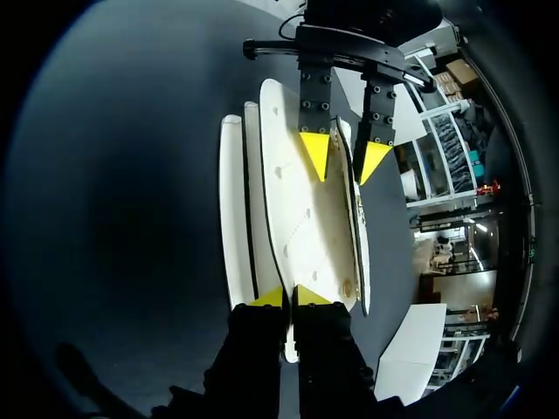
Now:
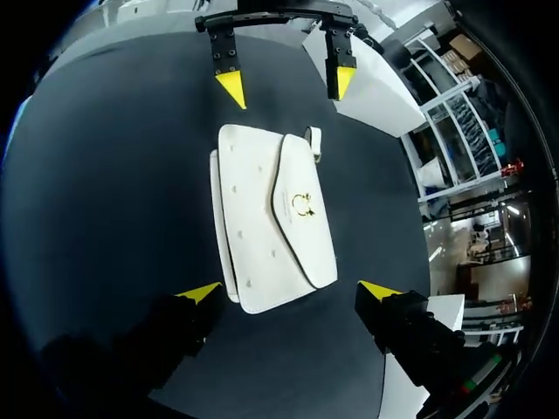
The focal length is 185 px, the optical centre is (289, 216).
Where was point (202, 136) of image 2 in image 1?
[213, 92]
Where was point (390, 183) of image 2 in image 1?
[389, 190]
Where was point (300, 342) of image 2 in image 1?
hidden
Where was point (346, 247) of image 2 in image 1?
hidden
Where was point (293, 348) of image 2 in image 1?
hidden
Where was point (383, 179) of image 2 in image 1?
[384, 184]
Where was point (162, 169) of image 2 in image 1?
[149, 125]
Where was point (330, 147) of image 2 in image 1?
hidden
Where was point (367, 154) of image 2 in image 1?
hidden
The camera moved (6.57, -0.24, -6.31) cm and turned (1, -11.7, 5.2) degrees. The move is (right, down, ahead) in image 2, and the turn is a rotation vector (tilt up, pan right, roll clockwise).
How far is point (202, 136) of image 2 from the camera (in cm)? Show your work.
Same point in image 1: (213, 92)
Lens distortion: too large to triangulate
Depth by eye ≈ 22.0 cm
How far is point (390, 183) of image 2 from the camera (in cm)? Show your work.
Same point in image 1: (389, 190)
Lens distortion: too large to triangulate
Depth by eye ≈ 43.1 cm
